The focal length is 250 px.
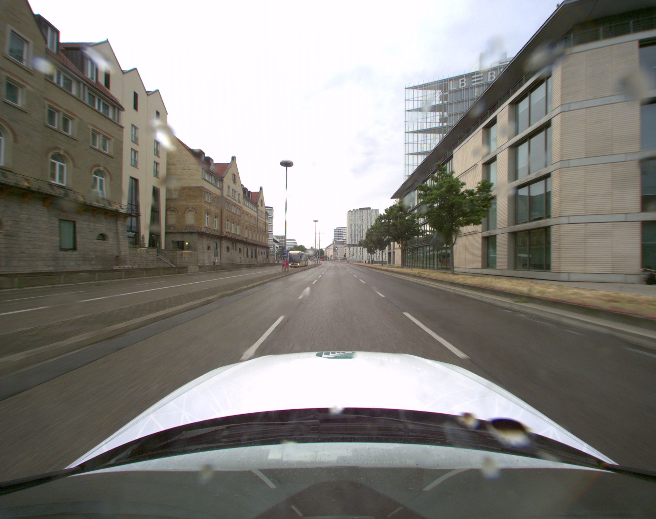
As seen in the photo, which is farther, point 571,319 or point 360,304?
point 360,304

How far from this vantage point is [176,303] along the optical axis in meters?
7.96

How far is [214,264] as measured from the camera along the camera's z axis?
39.0 metres

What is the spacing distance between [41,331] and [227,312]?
11.9 ft

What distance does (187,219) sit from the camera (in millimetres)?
38453

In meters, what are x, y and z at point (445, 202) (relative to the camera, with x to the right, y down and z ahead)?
(8.57, -4.14, 18.61)

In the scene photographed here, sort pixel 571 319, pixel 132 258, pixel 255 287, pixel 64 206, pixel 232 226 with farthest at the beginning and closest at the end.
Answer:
pixel 232 226 > pixel 132 258 > pixel 64 206 > pixel 255 287 > pixel 571 319

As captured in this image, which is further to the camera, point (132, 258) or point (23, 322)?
point (132, 258)

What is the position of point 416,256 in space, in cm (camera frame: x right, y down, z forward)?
(1560, -33, 4572)

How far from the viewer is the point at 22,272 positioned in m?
15.5

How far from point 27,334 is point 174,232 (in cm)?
3886

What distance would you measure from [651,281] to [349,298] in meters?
18.0

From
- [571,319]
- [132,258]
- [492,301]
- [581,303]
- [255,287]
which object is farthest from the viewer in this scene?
[132,258]

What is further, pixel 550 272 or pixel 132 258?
pixel 132 258

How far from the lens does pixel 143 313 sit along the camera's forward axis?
256 inches

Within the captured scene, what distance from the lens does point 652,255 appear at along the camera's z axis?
49.2ft

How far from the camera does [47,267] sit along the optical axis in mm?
16968

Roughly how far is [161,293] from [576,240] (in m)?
24.4

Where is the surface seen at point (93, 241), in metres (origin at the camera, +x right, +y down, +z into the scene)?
(-20.28, -1.42, 20.85)

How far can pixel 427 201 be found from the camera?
1864cm

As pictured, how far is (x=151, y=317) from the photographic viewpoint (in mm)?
6235

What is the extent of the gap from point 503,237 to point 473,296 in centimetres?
1603

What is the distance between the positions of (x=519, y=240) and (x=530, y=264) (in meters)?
3.74
